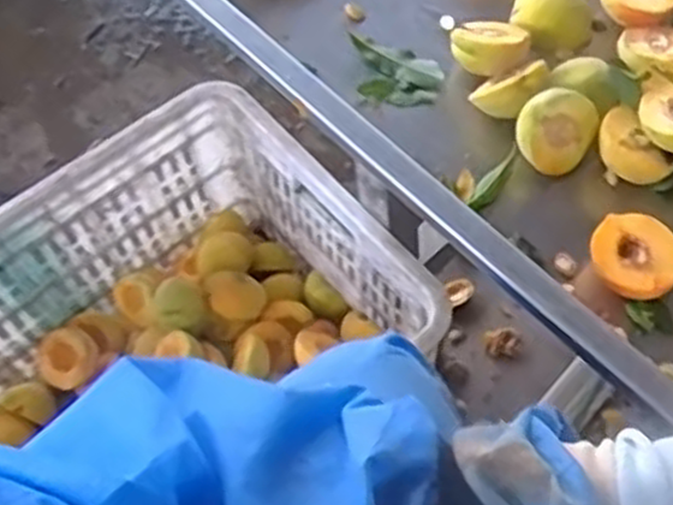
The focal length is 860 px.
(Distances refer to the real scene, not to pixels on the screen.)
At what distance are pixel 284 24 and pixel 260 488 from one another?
0.454 meters

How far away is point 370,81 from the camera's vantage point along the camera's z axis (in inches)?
25.97

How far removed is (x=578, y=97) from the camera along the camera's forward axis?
58.9 cm

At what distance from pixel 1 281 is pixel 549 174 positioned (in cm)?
49.4

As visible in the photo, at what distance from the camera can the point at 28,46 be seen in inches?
42.37

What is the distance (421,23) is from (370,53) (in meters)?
0.068

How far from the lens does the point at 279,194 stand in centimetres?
86.2

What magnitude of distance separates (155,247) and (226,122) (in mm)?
167

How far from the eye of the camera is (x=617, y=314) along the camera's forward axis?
562mm

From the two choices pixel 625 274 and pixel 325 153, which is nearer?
pixel 625 274

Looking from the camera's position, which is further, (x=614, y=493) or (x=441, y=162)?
(x=441, y=162)

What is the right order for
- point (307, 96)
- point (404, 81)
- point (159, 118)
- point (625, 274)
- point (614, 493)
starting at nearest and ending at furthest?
point (614, 493), point (625, 274), point (307, 96), point (404, 81), point (159, 118)

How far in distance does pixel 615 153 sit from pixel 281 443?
0.342m

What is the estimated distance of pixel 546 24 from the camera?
66.1 cm

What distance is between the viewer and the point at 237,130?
2.794 feet

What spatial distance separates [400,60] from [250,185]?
0.310 m

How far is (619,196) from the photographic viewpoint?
615 millimetres

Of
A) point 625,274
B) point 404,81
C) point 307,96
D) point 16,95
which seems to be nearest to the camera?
point 625,274

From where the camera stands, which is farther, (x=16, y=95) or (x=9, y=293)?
(x=16, y=95)

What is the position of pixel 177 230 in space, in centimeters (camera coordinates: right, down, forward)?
(-17.1, -2.5, 93.5)

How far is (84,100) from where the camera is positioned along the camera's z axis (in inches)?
43.30

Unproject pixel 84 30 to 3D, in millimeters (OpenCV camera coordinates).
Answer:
(-340, -301, 1173)

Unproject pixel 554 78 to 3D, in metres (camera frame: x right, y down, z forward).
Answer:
(0.161, -0.128, 0.620)
